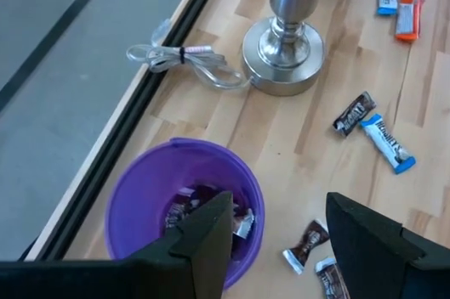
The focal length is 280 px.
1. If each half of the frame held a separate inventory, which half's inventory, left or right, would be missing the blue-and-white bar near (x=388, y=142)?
left
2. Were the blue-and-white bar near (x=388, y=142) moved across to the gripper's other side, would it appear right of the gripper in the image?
no
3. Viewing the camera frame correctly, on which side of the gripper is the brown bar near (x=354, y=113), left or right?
right
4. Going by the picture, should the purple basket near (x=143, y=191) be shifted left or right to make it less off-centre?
right
